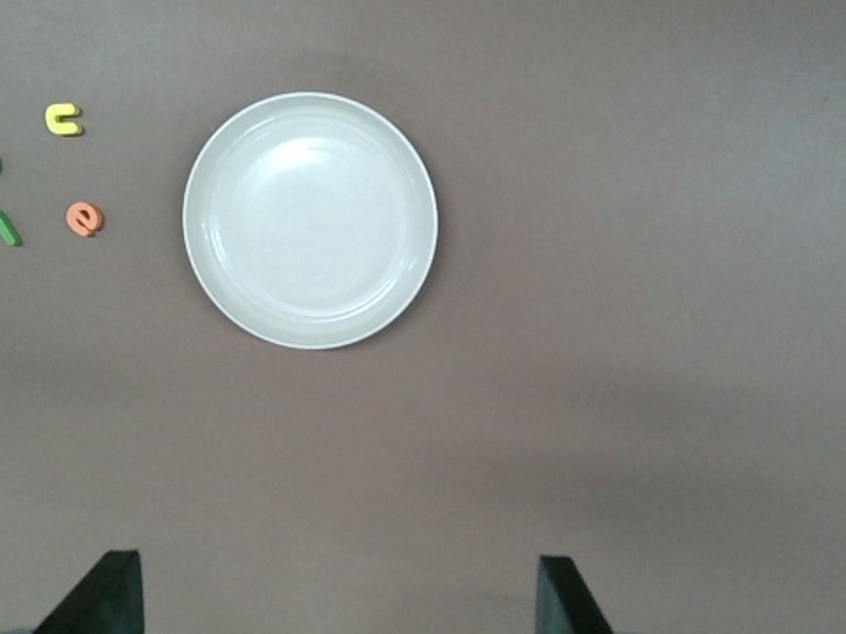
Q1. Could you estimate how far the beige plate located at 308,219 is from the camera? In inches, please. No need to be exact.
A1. 21

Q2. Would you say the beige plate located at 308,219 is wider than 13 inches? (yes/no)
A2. No

